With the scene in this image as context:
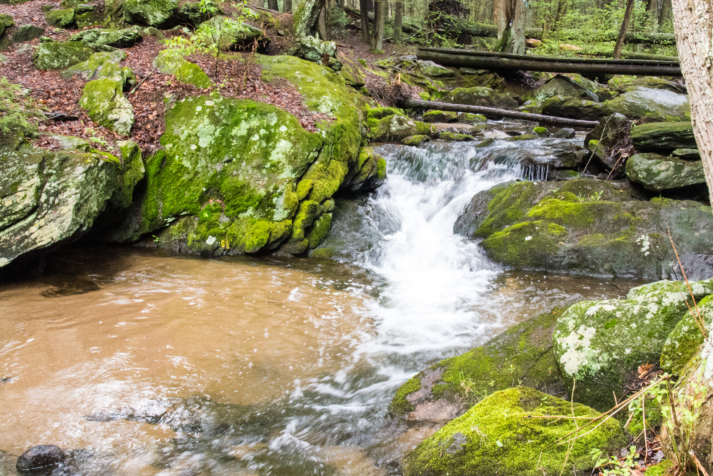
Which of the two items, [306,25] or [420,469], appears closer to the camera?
[420,469]

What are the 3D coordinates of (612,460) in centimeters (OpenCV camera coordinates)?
(165, 142, 337)

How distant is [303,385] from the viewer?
5.44 meters

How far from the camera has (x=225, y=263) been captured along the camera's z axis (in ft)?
28.3

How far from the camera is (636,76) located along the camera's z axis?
739 inches

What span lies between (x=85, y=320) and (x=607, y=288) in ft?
22.4

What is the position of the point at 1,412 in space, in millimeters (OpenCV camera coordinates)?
(-2895, 1426, 4587)

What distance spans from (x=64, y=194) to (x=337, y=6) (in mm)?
17855

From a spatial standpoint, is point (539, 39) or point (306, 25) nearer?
point (306, 25)

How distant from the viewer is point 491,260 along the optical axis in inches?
354

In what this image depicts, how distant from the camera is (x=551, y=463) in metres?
3.59

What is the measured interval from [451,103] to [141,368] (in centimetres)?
1288

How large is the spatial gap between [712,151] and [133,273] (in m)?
7.27

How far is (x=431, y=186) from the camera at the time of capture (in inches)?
440

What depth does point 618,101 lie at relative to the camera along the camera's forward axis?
12485mm

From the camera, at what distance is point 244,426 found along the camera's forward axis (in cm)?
469

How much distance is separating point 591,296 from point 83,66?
966cm

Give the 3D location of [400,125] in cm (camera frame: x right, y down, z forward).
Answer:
(109, -271, 1306)

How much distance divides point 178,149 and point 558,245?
6.59 m

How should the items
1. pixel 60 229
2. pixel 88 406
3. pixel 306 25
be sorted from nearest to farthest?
pixel 88 406, pixel 60 229, pixel 306 25

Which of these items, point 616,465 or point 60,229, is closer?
point 616,465

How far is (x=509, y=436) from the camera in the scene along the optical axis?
12.4ft

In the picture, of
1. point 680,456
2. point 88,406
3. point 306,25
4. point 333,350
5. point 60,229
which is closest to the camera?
point 680,456
